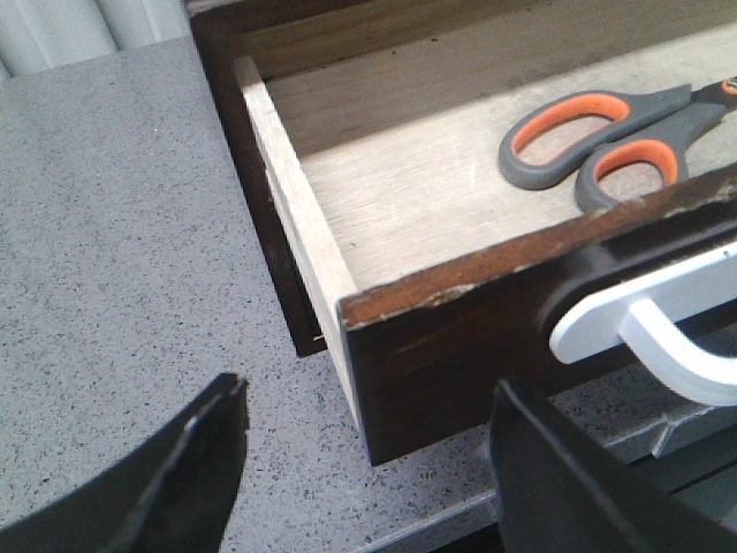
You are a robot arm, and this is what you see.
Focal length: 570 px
horizontal and vertical gripper correction for the drawer at column 435, row 273: 1.6 centimetres to the right and 2.2 centimetres up
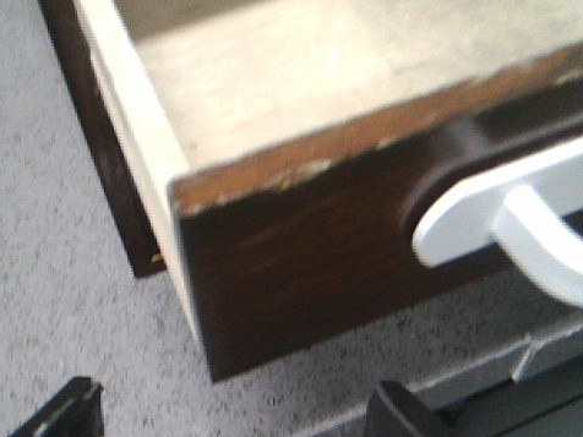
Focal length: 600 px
horizontal and vertical gripper correction for the white handle at column 510, row 206: 6.4 centimetres to the right and 3.2 centimetres up
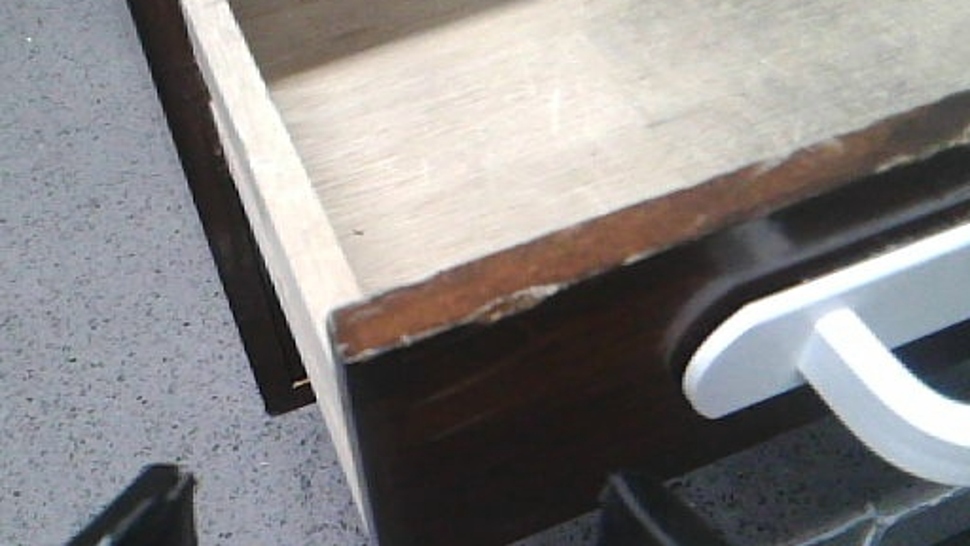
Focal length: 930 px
horizontal and vertical gripper correction for the drawer at column 521, row 114: 3.7 centimetres to the right and 2.2 centimetres up
